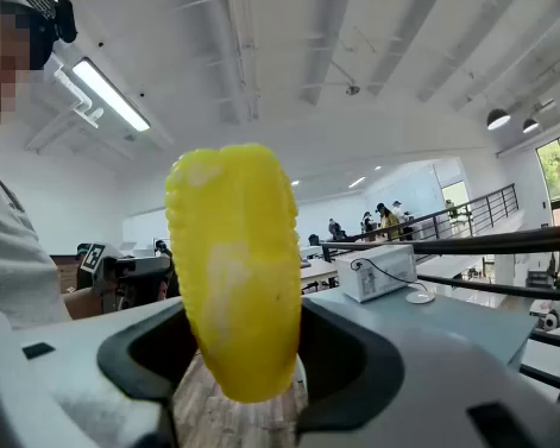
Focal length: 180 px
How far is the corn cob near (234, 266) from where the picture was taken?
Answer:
It's roughly 6.4 centimetres from the lens.
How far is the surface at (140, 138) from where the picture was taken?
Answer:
It's roughly 225.1 centimetres from the lens.
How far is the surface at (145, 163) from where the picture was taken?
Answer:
It's roughly 264.7 centimetres from the lens.
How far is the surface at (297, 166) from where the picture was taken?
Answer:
It's roughly 296.5 centimetres from the lens.
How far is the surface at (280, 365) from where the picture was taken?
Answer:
It's roughly 7.5 centimetres from the lens.
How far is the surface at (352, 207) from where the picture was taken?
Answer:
It's roughly 717.9 centimetres from the lens.
